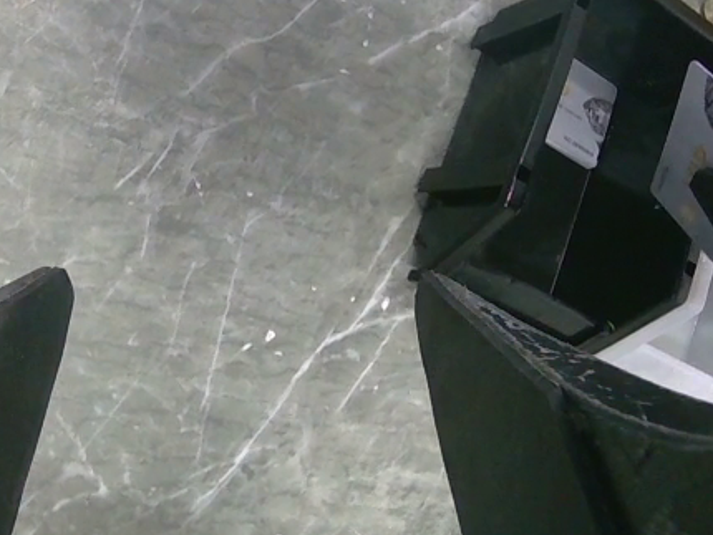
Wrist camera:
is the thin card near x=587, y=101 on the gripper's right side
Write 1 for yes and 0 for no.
1
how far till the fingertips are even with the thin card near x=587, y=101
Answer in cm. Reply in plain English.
The thin card near x=587, y=101: 22.1 cm.
